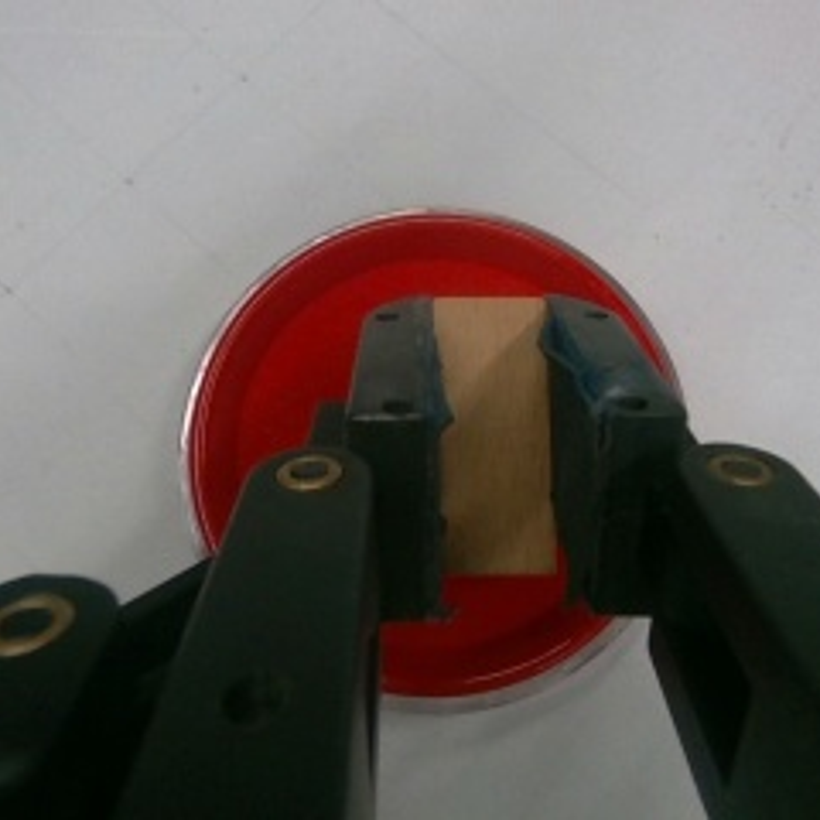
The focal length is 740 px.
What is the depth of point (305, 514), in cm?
7.0
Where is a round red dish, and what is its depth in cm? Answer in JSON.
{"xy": [514, 637], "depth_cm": 11.1}
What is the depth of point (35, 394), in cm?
13.2
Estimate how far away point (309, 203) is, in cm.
13.9
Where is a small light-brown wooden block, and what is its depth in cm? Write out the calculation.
Location: (493, 367)
Opposite edges: (490, 300), (500, 573)
Apparent span = sqrt((500 - 490)**2 + (573 - 300)**2) = 273 px
True span ~ 3.7 cm
Distance from the camera = focal length * true span / apparent span = 740 * 3.7 / 273 = 10.0 cm
